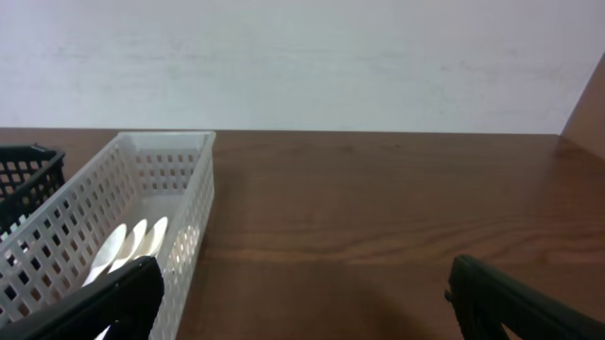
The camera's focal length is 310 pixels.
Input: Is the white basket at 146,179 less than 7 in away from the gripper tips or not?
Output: No
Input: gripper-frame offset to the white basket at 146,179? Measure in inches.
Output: Left by 8.1 in, down by 4.4 in, forward by 11.4 in
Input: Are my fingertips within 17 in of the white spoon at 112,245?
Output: Yes
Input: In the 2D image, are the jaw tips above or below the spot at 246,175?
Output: Below
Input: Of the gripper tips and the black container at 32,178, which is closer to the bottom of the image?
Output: The gripper tips
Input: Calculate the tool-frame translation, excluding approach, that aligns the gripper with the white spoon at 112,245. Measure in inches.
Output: Left by 7.9 in, down by 5.4 in
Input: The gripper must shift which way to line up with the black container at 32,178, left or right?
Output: Left
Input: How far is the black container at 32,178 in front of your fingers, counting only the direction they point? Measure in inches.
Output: 7.8 in
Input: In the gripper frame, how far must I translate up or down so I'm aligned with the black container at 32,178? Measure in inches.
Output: Down by 2.5 in
